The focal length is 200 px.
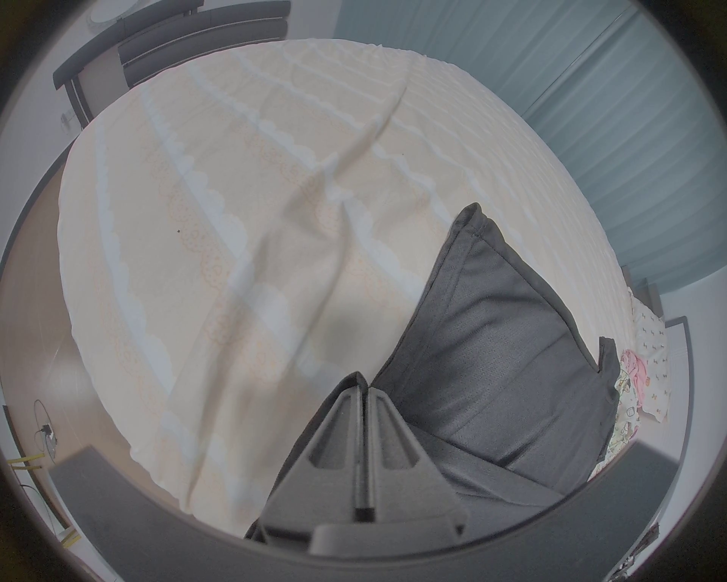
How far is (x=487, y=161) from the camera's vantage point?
0.219 metres

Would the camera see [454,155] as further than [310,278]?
Yes

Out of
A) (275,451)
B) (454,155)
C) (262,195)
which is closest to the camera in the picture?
(275,451)

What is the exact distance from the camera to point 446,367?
0.111 meters

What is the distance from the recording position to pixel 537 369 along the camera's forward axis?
133 mm

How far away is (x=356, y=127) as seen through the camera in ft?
0.522

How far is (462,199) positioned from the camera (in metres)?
0.168

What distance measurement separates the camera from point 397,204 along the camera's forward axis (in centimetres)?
13.8

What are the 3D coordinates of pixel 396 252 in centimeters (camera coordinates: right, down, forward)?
(2.3, -2.5, 13.0)

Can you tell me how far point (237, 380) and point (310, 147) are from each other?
0.170 metres

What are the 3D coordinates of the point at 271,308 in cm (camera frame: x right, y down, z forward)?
(-4.5, 0.9, 9.2)

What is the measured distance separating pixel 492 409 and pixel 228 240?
0.205 metres

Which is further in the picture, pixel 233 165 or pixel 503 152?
pixel 503 152

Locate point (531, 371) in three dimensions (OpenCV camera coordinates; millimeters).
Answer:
(146, 70, 130)

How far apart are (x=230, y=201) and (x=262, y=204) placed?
0.022m

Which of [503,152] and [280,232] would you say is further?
[503,152]

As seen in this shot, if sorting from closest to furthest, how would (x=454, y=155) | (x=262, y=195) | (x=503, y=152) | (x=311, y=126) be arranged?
(x=262, y=195) → (x=311, y=126) → (x=454, y=155) → (x=503, y=152)

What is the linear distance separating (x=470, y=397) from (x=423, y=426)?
0.038m

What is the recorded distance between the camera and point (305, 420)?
89 millimetres

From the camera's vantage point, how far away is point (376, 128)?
0.532 feet

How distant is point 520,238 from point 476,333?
0.151m

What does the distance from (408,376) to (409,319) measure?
0.112 feet

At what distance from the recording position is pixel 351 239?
12.1cm
